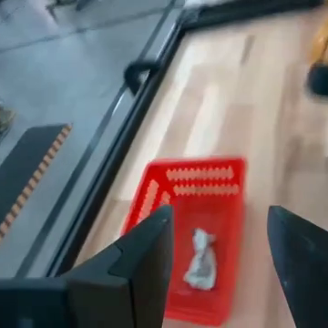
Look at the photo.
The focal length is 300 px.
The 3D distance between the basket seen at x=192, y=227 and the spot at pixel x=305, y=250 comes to 25.2 centimeters.
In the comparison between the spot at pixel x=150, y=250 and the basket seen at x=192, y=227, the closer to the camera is the spot at pixel x=150, y=250.
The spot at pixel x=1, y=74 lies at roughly 351.3 centimeters from the camera.
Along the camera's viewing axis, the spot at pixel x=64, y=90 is 266.8 centimeters out.
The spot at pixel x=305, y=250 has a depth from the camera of 7.3 centimeters.
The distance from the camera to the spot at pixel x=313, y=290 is 7.0 centimeters.
